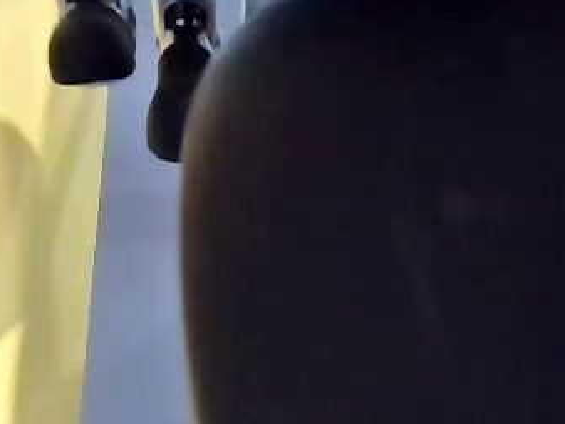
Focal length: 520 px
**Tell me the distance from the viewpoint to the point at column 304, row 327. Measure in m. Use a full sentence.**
The point at column 304, row 327 has a depth from the camera of 0.068 m.

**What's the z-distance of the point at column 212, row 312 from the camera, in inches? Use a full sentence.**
Looking through the camera, the point at column 212, row 312 is about 2.9 in away.

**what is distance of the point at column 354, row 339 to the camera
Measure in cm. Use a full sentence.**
The camera is separated from the point at column 354, row 339 by 6.4 cm.

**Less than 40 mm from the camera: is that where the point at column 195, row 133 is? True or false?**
False.

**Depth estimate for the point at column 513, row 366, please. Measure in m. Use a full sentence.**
Measured from the camera, the point at column 513, row 366 is 0.057 m away.

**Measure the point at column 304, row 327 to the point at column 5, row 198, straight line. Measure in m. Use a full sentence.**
The actual distance between the point at column 304, row 327 and the point at column 5, row 198 is close to 0.275 m.

